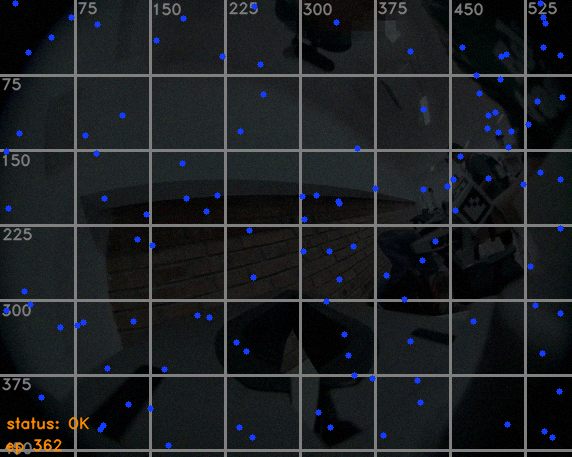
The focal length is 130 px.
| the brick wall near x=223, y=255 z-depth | 43 centimetres |
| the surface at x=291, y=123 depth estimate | 75 centimetres |
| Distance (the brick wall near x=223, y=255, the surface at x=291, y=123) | 87 centimetres |
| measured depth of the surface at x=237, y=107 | 55 centimetres |
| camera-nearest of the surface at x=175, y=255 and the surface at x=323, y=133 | The surface at x=175, y=255 |
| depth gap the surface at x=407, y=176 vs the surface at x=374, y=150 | 69 centimetres |
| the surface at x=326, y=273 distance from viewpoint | 60 centimetres |
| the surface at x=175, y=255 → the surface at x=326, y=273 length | 61 centimetres |
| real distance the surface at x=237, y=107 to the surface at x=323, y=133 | 71 centimetres |
